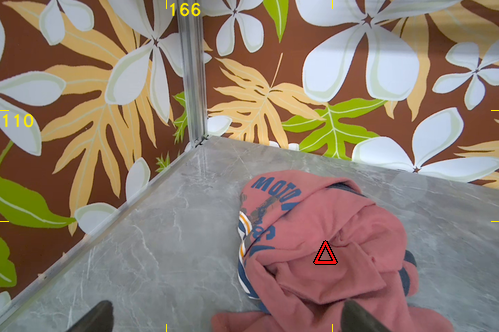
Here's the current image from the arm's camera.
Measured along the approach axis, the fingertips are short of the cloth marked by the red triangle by 11.5cm.
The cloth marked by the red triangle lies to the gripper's right.
